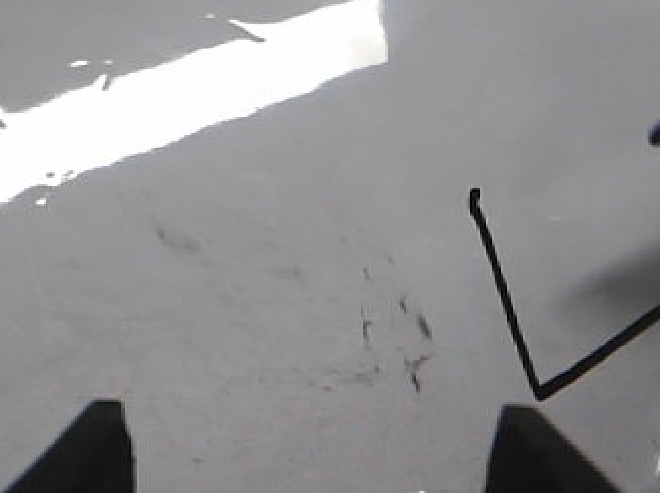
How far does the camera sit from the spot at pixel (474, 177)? About 10.4 in.
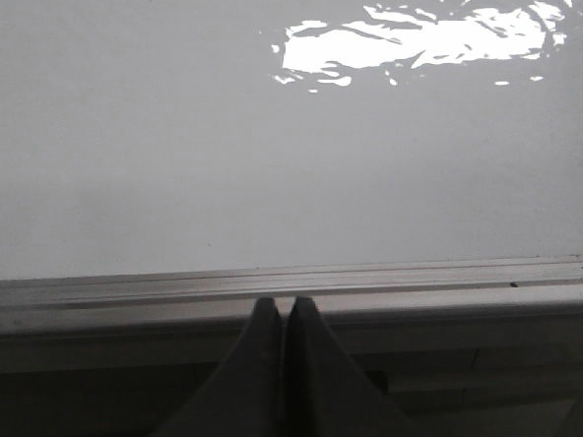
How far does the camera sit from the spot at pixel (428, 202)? About 7.8 in.
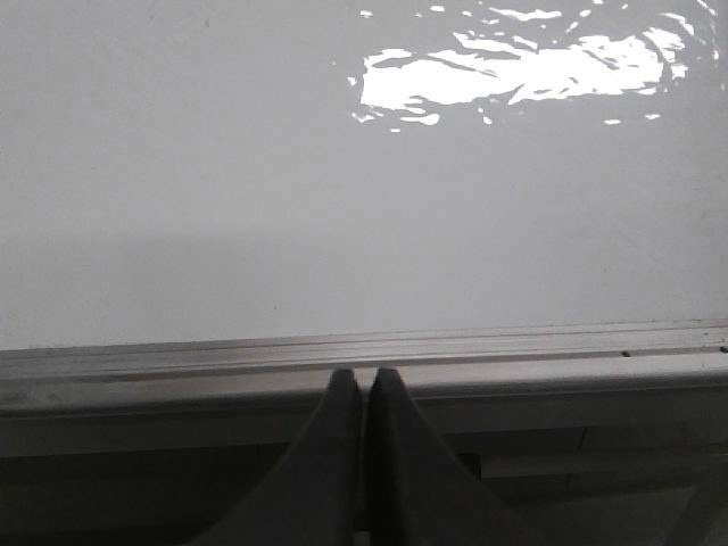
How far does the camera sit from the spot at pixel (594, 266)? About 7.8 in.
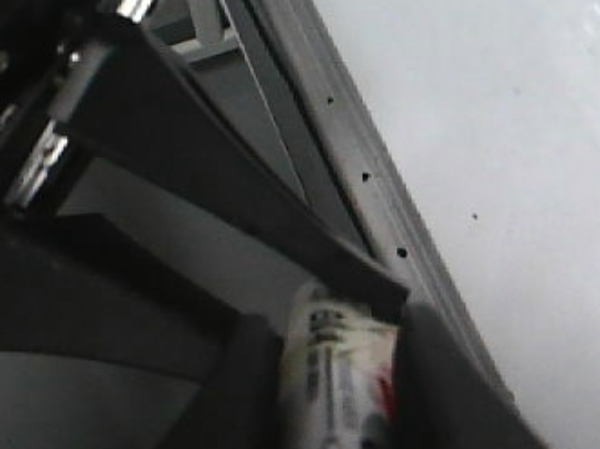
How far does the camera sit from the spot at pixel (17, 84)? About 6.3 in.
